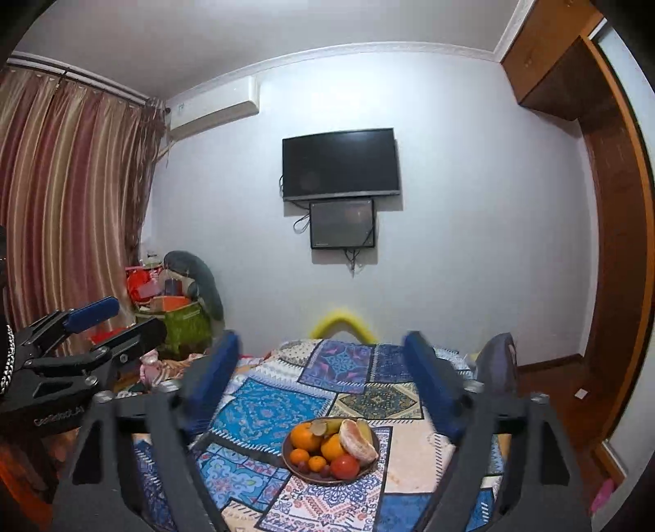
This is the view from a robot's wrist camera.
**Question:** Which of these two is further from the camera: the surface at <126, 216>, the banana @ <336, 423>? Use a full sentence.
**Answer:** Between the surface at <126, 216> and the banana @ <336, 423>, the one lying at greater depth is the surface at <126, 216>.

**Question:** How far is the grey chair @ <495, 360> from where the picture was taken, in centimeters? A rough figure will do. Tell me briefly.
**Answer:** The grey chair @ <495, 360> appears at a camera distance of 120cm.

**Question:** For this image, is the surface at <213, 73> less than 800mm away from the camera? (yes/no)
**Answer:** No.

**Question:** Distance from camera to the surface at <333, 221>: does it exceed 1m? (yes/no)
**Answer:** Yes.

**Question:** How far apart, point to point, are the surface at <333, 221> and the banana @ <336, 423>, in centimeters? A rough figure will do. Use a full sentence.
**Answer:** The Euclidean distance from the surface at <333, 221> to the banana @ <336, 423> measures 121cm.

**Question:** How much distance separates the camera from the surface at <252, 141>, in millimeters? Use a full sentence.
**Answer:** From the viewpoint of this photo, the surface at <252, 141> is 1630mm away.

